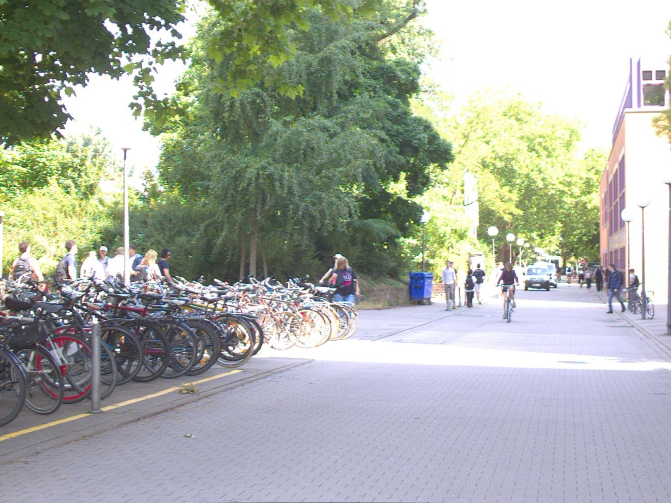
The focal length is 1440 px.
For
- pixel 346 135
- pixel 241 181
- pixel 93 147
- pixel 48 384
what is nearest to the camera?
pixel 48 384

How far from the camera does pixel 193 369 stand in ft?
55.2

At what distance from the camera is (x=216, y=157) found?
151 ft

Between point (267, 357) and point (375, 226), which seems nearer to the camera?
point (267, 357)

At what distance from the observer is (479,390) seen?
17.2 metres

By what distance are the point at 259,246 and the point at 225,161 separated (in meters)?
4.15

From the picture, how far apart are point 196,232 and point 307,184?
18.0 feet

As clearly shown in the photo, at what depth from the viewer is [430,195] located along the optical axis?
2730 inches

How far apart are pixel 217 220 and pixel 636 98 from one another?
36.0 metres

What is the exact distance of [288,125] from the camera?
42.1 metres

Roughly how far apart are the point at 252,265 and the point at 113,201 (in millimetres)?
5212

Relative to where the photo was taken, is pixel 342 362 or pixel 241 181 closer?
pixel 342 362

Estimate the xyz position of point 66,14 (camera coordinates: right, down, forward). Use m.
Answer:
(-2.05, -1.79, 10.88)

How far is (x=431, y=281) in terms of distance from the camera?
197ft

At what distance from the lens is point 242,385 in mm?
16552

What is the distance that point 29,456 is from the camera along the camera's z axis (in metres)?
10.4

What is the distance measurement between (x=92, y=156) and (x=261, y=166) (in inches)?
638

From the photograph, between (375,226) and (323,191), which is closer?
(323,191)

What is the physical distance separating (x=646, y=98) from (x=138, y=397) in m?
57.9

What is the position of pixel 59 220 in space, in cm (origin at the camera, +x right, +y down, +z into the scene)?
(-819, -93, 4254)

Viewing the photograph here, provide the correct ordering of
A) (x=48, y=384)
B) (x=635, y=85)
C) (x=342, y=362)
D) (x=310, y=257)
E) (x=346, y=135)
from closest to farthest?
(x=48, y=384) < (x=342, y=362) < (x=346, y=135) < (x=310, y=257) < (x=635, y=85)

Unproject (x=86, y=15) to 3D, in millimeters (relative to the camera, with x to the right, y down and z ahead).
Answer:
(-1900, -1792, 10929)

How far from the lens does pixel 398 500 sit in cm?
899
